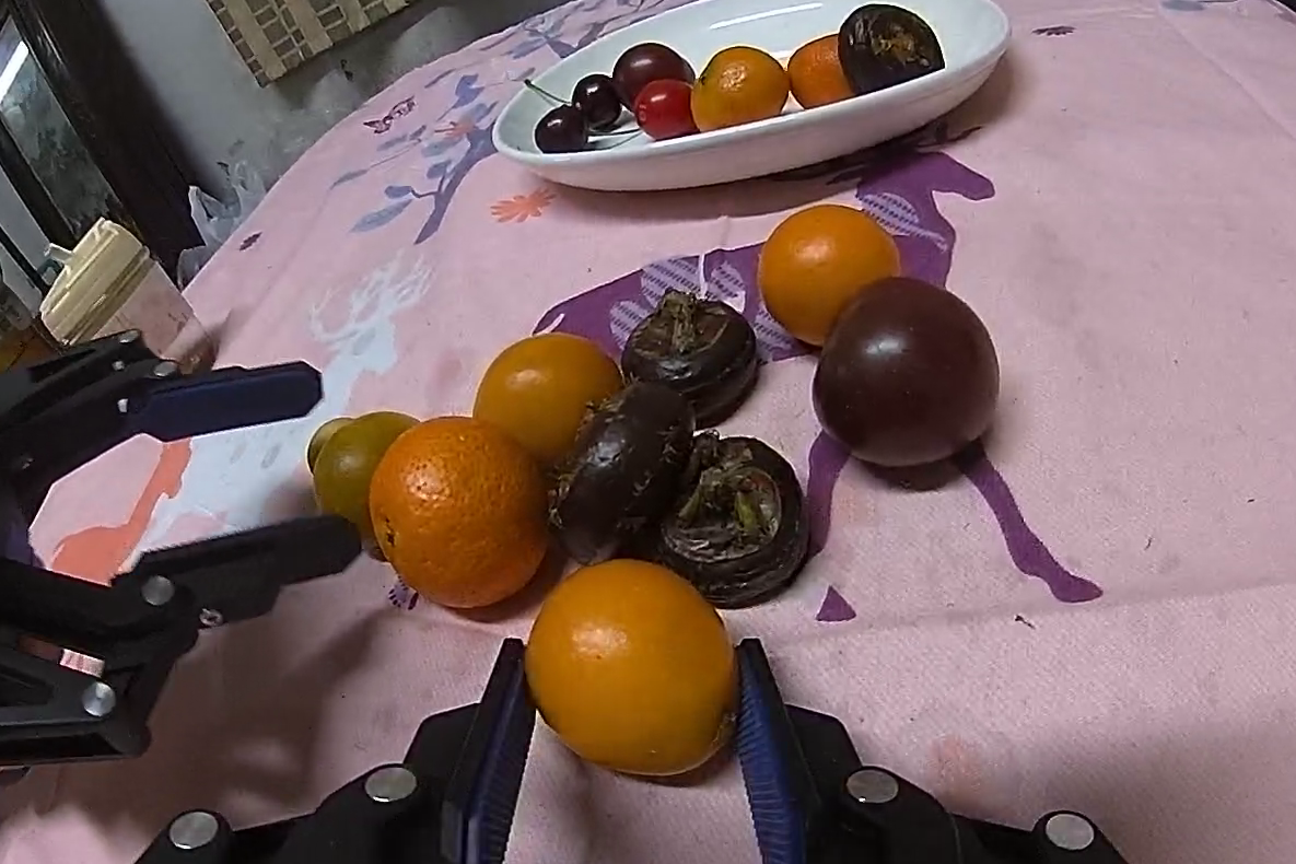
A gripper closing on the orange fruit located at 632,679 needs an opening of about 4 centimeters.
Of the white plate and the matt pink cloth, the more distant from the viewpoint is the white plate.
